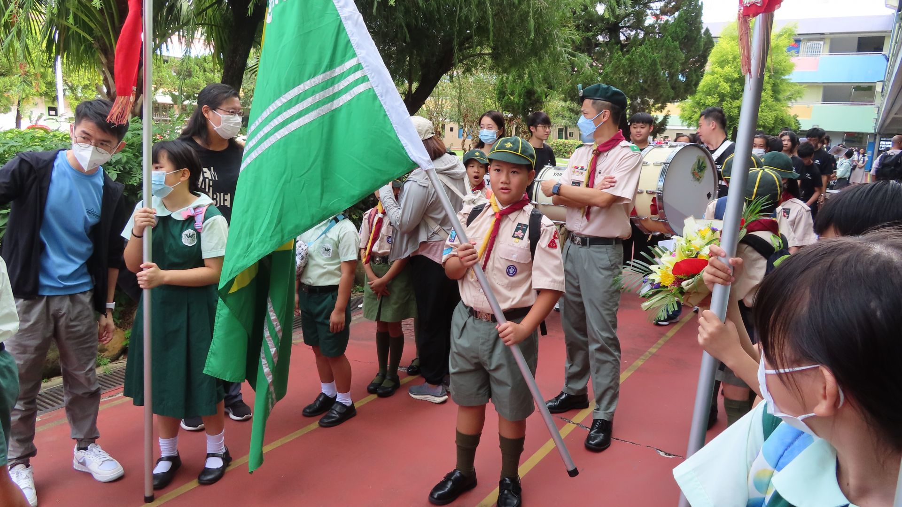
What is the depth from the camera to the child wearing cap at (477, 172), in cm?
478.9
